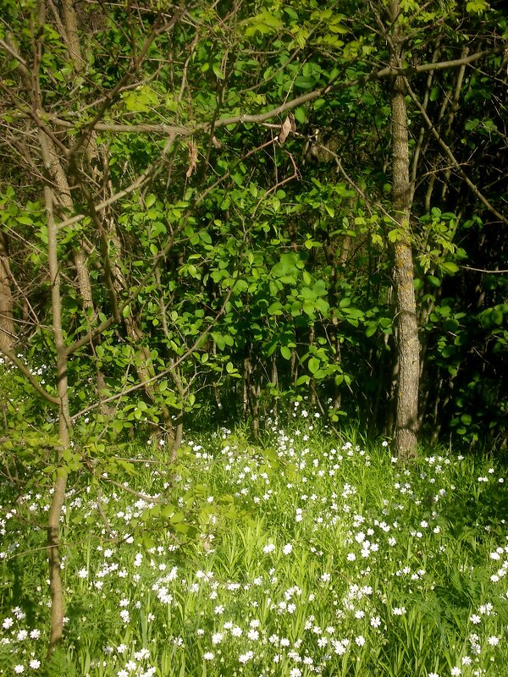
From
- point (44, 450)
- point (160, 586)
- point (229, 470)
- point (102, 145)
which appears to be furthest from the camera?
point (229, 470)

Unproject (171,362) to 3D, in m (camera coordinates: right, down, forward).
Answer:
(-0.67, 0.20, 4.64)

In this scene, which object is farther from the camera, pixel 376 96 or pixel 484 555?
pixel 376 96

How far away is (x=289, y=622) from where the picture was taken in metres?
2.60

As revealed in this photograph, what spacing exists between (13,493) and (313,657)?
101 inches

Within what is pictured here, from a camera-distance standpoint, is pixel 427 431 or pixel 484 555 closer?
pixel 484 555

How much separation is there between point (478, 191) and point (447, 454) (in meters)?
2.13

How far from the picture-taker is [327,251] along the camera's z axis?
16.6 ft

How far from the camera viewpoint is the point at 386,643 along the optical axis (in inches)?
97.3

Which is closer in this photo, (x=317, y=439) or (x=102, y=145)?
(x=102, y=145)

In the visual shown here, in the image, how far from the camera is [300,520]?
3.51 meters

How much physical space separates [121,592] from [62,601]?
0.59 meters

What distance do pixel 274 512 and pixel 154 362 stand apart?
1.91 metres

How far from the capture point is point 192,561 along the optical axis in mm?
2836

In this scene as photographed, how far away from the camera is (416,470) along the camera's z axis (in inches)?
174

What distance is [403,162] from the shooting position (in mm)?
4273

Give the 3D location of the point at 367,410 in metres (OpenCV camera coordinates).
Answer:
(1.09, 0.70, 5.52)

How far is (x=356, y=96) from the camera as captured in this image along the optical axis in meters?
4.37

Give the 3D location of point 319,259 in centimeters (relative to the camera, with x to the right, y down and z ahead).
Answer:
(62, -75, 538)

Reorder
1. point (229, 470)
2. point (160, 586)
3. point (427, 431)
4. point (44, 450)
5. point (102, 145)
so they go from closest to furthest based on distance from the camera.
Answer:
point (44, 450), point (160, 586), point (102, 145), point (229, 470), point (427, 431)

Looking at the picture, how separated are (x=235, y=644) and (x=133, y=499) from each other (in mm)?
1708

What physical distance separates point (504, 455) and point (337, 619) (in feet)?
8.54

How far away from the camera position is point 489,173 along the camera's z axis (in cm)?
463
